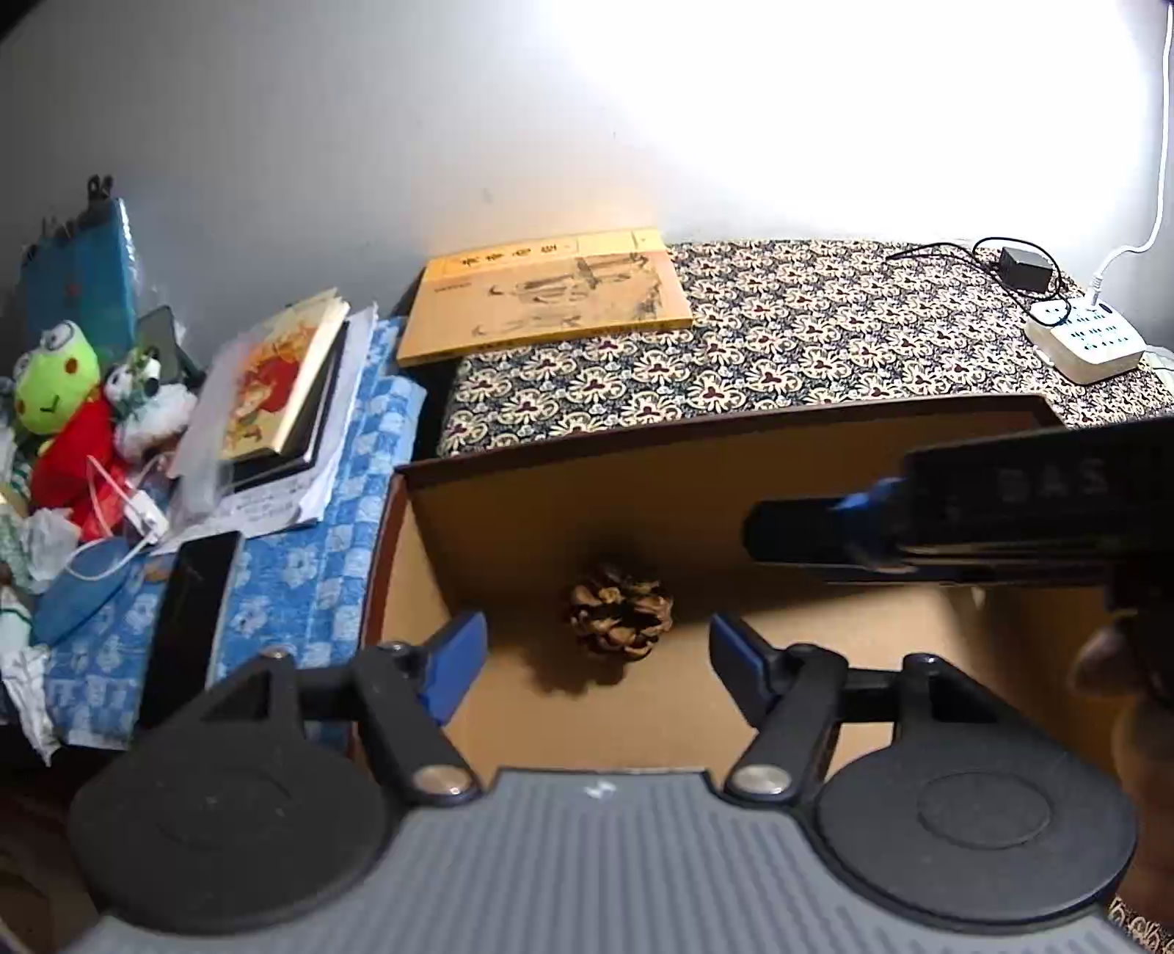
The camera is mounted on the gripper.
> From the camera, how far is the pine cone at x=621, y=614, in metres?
Looks like 0.240 meters.
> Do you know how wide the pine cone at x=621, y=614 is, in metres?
Something like 0.047 meters.
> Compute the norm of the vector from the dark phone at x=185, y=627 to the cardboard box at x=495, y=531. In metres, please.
Roughly 0.263 meters.
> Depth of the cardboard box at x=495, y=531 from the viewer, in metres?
It's 0.240 meters away.
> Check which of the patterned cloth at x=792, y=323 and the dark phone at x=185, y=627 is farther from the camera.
The patterned cloth lies farther out.
